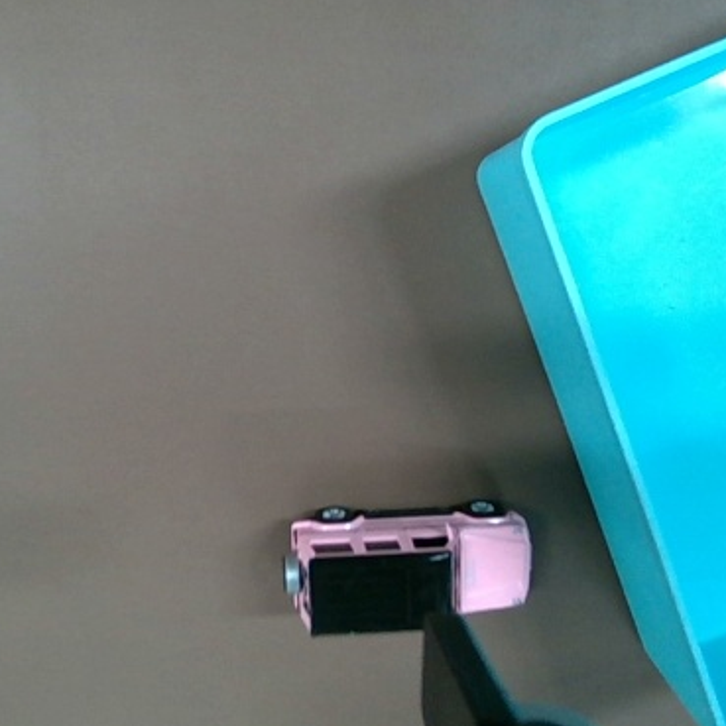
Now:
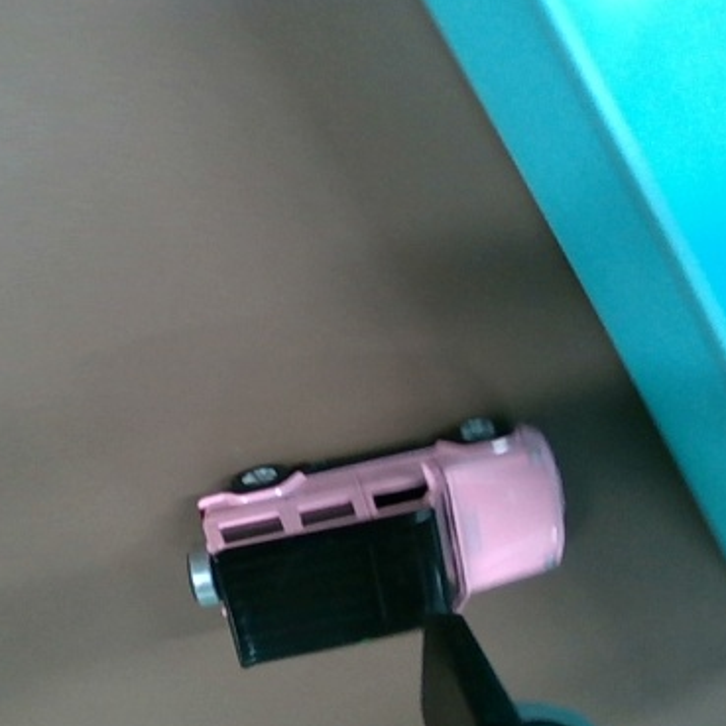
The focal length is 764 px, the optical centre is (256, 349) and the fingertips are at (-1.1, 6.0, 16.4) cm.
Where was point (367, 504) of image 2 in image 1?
[408, 543]
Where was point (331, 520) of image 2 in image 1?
[384, 550]
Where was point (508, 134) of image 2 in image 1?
[523, 296]
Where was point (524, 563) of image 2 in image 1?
[499, 600]
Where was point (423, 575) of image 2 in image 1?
[438, 595]
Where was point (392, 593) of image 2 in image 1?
[416, 603]
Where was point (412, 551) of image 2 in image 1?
[433, 579]
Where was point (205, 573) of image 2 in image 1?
[295, 572]
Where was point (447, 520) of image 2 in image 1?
[456, 562]
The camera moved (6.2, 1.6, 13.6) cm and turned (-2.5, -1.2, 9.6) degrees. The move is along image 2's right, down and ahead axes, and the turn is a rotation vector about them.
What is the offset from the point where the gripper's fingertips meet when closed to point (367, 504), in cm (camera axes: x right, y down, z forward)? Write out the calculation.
Same point in image 1: (408, 543)
Lens distortion: small
With the camera's turn undone = (408, 543) rotated by (2.5, 1.2, -9.6) degrees = (451, 480)
Parallax in x = 451 - 367 = 84 px
Pixels from centre = 451 - 256 = 195 px
Depth = (focal length * move right - pixels from centre * move ahead) / parallax = (764 * 6.2 - 195 * 13.6) / 84 = (4736.8 - 2652) / 84 = 2084.8 / 84 = 24.8 cm
Right of the camera = (x - centre x) * depth / focal length = (367 - 256) * 24.8 / 764 = 3.6 cm
Down from the camera = (y - centre y) * depth / focal length = (504 - 349) * 24.8 / 764 = 5.0 cm
From the fingertips = (right, down, depth) - fingertips = (3.6, 5.0, 24.8) - (-1.1, 6.0, 16.4) = (4.7, -1.0, 8.4) cm
If I closed now, would that point be between the fingertips? no
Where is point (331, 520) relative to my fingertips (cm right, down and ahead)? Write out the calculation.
Same point in image 1: (384, 550)
Lens distortion: small
With the camera's turn undone = (384, 550) rotated by (2.5, 1.2, -9.6) degrees = (428, 490)
Parallax in x = 428 - 331 = 97 px
Pixels from centre = 428 - 256 = 172 px
Depth = (focal length * move right - pixels from centre * move ahead) / parallax = (764 * 6.2 - 172 * 13.6) / 97 = (4736.8 - 2339.2) / 97 = 2397.6 / 97 = 24.7 cm
Right of the camera = (x - centre x) * depth / focal length = (331 - 256) * 24.7 / 764 = 2.4 cm
Down from the camera = (y - centre y) * depth / focal length = (520 - 349) * 24.7 / 764 = 5.5 cm
From the fingertips = (right, down, depth) - fingertips = (2.4, 5.5, 24.7) - (-1.1, 6.0, 16.4) = (3.5, -0.5, 8.3) cm
If I closed now, would that point be between the fingertips? no
